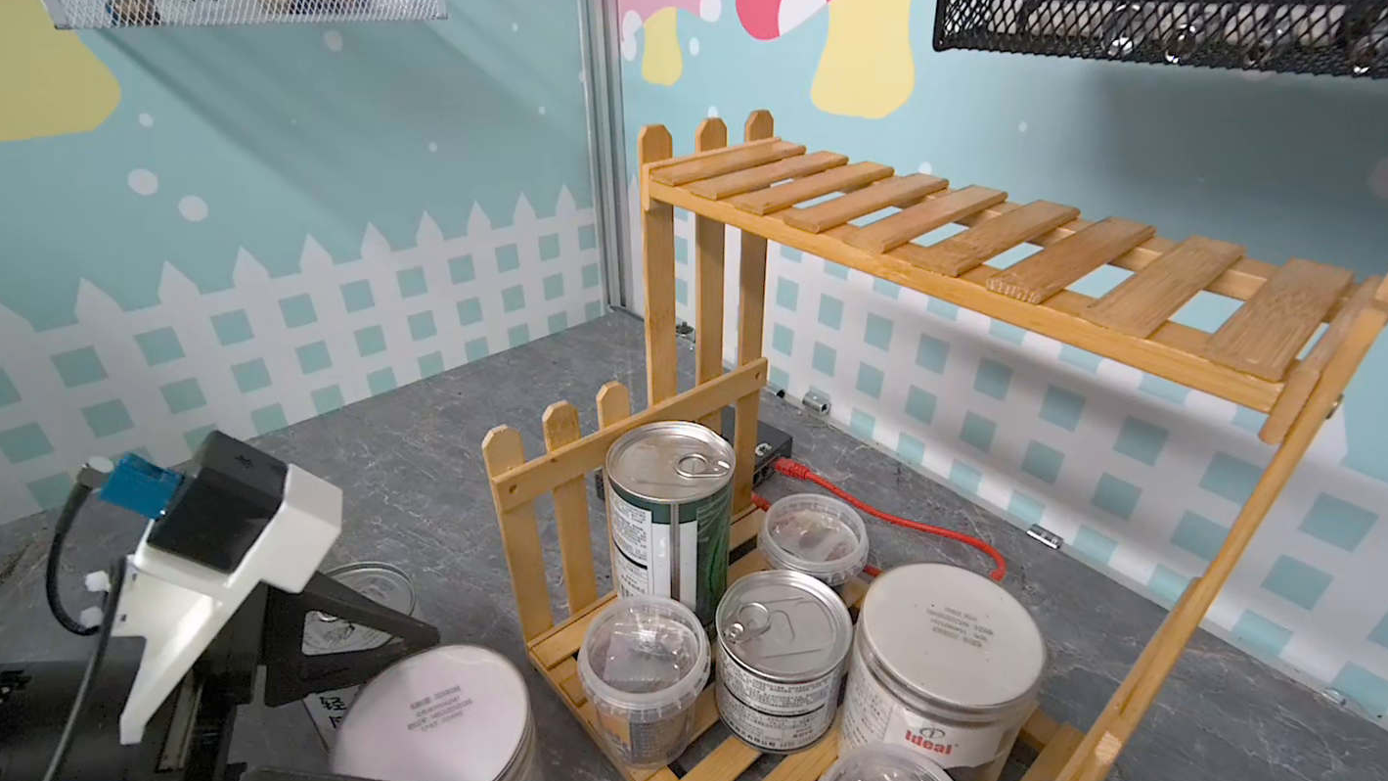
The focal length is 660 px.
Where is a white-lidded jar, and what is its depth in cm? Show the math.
Location: (950, 643)
Endpoints: (908, 746), (983, 577)
Size in the image = sqrt((983 - 908)^2 + (746 - 577)^2) = 185 px
True size ≈ 9.0 cm
Distance = focal length * true size / size in the image = 660 * 9.0 / 185 = 32.1 cm
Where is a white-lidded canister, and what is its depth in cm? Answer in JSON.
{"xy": [441, 724], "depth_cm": 29.7}
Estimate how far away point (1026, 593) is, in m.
0.505
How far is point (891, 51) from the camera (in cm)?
54.7
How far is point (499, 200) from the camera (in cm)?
78.4
